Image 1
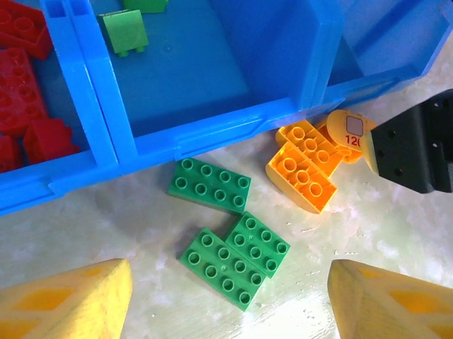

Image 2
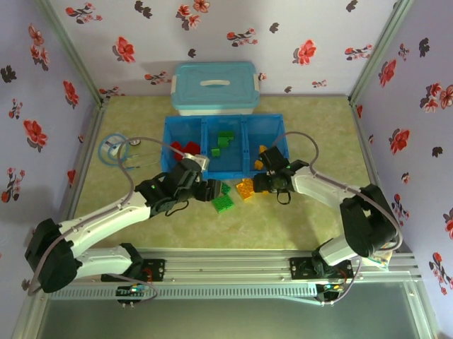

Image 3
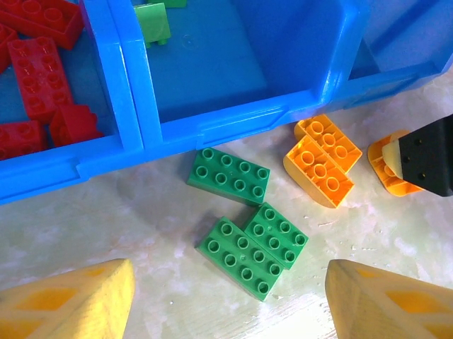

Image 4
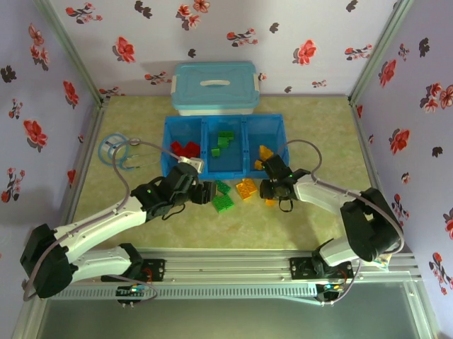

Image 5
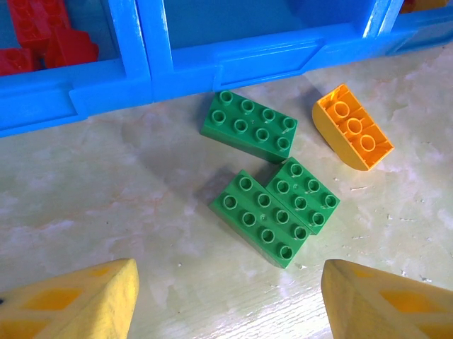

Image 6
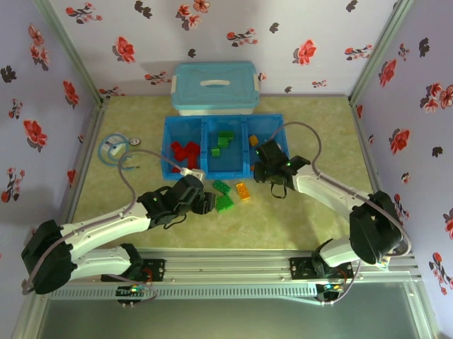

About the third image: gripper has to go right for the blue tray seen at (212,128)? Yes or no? no
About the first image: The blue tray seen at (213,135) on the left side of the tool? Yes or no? yes
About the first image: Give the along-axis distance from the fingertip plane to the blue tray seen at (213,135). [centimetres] about 12.3 cm
